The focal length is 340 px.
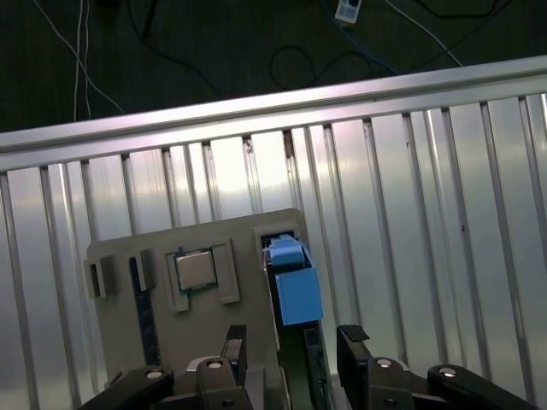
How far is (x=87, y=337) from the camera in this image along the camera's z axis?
32.6 cm

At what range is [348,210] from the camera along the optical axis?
1.094 feet

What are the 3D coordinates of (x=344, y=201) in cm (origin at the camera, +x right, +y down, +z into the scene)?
(7.1, -0.8, 33.3)

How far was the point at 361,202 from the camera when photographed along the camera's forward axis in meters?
0.334

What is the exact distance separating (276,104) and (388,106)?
0.111 meters

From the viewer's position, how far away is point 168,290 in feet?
1.022

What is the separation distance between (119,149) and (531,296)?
1.421 ft

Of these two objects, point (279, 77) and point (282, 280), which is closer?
point (282, 280)

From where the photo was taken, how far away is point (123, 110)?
117.4cm

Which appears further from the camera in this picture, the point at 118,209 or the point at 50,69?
the point at 50,69

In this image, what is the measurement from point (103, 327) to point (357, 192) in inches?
10.86

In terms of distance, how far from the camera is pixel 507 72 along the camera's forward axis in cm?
33.4

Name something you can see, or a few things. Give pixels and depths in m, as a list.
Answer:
- small square silver processor chip (195, 270): 0.310 m

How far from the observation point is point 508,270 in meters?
0.336

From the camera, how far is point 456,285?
1.095 feet

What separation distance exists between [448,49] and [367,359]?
138.1 cm

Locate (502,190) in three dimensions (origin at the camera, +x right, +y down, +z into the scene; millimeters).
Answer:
(232, -18, 336)

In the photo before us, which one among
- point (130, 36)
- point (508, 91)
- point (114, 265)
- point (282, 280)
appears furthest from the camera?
point (130, 36)
